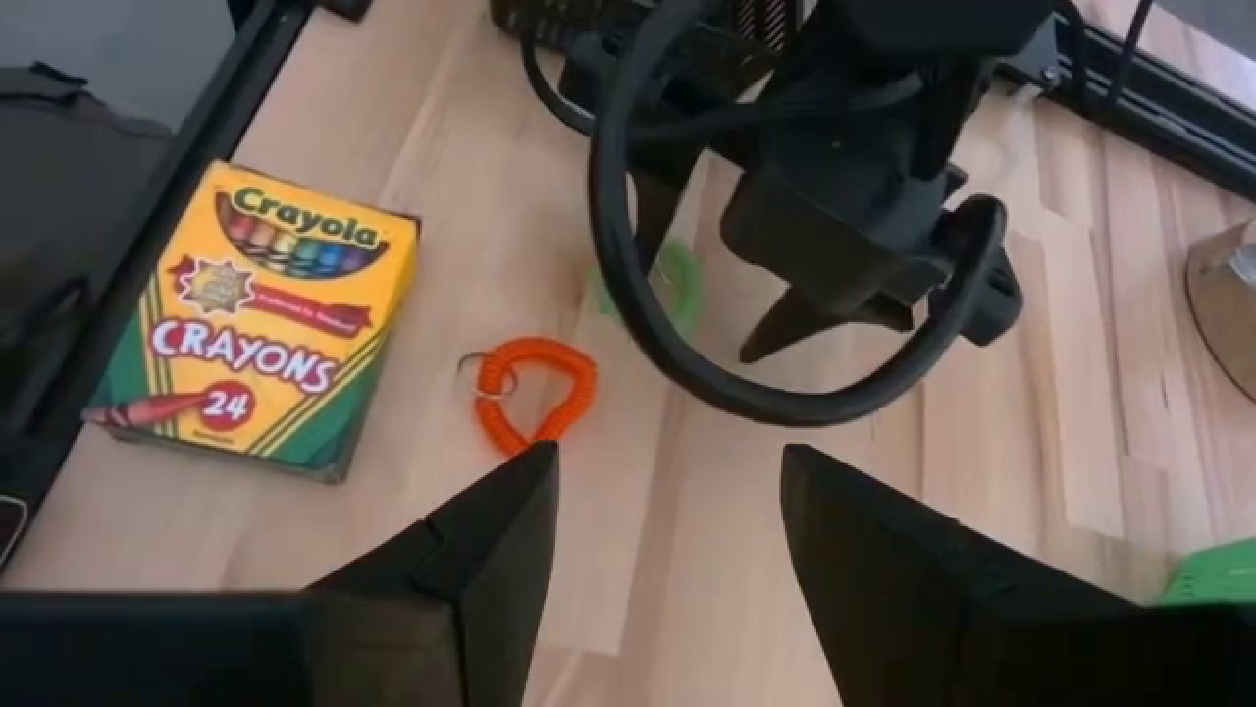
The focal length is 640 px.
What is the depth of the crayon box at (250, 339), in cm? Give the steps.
Real size: about 9.6 cm
Opposite edges: (214, 449), (300, 187)
Size in pixels = sqrt((300 - 214)^2 + (449 - 187)^2) = 276 px
Depth = focal length * real size / size in pixels = 640 * 9.6 / 276 = 22.3 cm
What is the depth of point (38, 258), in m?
0.218
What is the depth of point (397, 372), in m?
0.244
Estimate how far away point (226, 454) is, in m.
0.196
